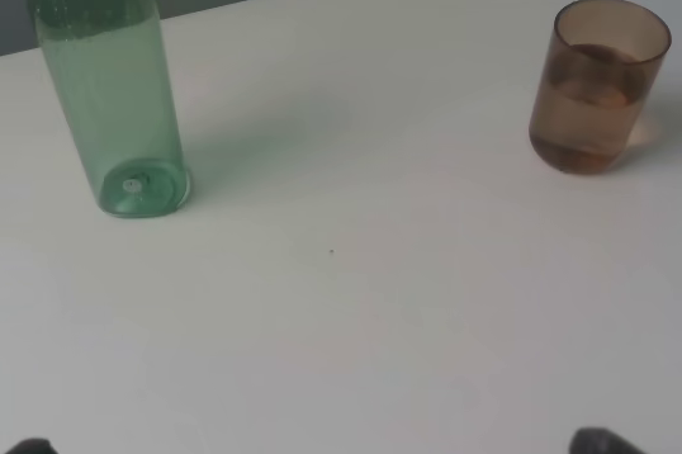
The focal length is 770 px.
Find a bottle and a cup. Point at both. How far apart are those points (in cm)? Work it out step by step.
Bottle: pixel (113, 95), depth ≈ 43.9 cm
Cup: pixel (600, 89), depth ≈ 46.8 cm
Gap in the image plane ≈ 28.7 cm
Depth gap = 46.8 − 43.9 = 2.9 cm
Distance = √(gap in the image plane² + depth gap²) = √(28.7² + 2.9²) = 28.8 cm
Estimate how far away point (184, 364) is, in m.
0.44
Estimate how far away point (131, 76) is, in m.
0.43
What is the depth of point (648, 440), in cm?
39.5
